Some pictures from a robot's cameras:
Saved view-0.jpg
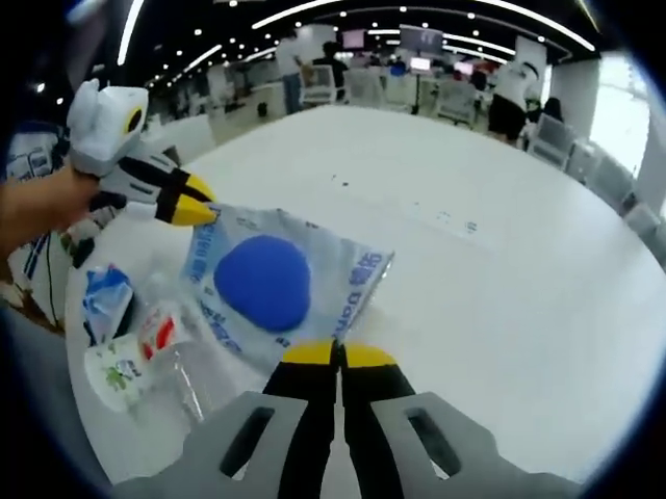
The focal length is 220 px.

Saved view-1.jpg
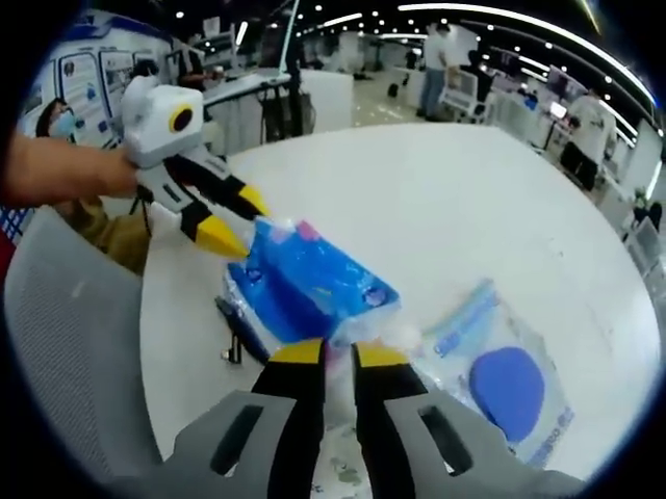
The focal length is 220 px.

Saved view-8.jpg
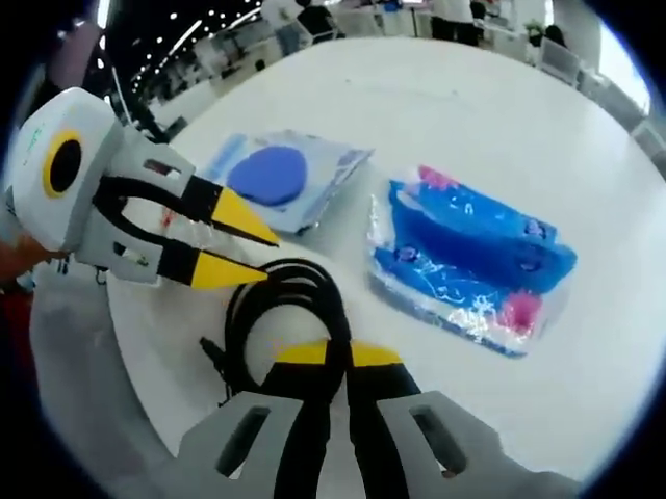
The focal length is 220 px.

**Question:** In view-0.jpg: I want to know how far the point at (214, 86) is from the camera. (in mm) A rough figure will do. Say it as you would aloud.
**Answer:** three thousand five hundred twenty-three millimetres

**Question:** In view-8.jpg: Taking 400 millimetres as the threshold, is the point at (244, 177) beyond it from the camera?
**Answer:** no

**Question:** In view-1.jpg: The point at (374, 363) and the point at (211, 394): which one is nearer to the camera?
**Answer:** the point at (374, 363)

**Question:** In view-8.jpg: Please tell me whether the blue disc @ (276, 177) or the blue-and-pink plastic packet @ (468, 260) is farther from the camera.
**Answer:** the blue disc

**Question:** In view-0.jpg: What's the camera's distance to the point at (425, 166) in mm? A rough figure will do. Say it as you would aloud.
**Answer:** three hundred seventy-seven millimetres

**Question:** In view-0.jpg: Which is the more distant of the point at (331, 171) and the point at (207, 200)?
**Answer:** the point at (331, 171)

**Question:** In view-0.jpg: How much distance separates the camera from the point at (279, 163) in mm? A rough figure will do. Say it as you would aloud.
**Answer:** four hundred seventeen millimetres

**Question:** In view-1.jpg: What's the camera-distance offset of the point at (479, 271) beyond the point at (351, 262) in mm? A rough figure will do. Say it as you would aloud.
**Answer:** thirty-one millimetres

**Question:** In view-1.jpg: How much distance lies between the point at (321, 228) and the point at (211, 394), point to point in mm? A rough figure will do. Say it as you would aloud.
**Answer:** two hundred fifteen millimetres

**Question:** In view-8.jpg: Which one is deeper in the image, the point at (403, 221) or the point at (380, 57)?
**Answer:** the point at (380, 57)

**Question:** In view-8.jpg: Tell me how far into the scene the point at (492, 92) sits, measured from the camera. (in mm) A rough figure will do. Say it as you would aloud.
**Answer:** two hundred thirty-eight millimetres

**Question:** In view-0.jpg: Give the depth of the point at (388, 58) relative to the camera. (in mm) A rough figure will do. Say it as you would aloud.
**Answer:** two thousand five hundred thirty-two millimetres

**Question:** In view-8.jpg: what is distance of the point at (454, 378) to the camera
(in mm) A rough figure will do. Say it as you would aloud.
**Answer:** one hundred two millimetres

